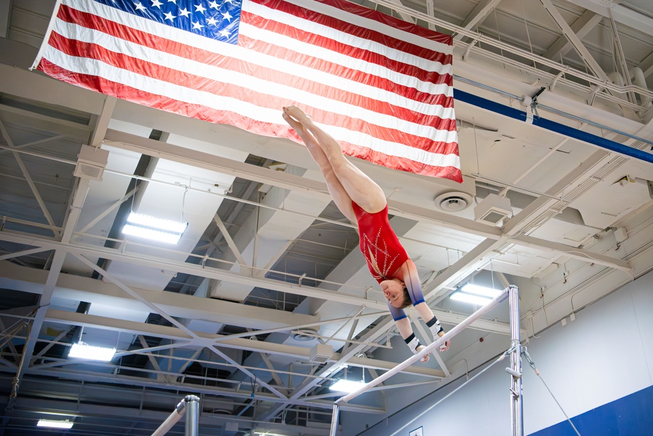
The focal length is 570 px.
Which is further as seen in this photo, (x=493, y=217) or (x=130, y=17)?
(x=493, y=217)

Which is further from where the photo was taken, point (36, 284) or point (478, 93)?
point (36, 284)

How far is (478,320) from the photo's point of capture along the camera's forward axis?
12.9 metres

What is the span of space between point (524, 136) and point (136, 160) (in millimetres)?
6824

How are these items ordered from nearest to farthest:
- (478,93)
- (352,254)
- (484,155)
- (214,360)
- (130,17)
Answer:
(130,17) < (478,93) < (484,155) < (352,254) < (214,360)

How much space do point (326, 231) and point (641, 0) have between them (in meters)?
8.04

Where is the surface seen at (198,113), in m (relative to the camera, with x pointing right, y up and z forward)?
(-1.43, 1.16, 6.34)

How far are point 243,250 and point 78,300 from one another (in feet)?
13.3

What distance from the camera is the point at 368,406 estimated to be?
59.7 feet

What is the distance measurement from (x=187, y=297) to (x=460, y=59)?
8.08 meters

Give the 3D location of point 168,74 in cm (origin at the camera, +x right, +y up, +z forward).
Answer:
(-176, 160, 634)

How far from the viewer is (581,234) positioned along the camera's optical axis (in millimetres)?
12305

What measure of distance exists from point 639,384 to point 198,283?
1080 cm

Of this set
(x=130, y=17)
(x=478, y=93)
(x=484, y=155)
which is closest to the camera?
(x=130, y=17)

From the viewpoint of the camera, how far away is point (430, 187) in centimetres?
1019

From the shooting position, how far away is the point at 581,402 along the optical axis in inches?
442

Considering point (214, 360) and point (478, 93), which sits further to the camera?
point (214, 360)

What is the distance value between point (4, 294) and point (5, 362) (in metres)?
2.63

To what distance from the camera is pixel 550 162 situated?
10898mm

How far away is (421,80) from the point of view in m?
7.60

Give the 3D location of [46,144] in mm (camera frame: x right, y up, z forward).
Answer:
(-5558, 1456, 11258)

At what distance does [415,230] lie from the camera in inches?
461

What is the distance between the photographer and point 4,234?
9984 mm
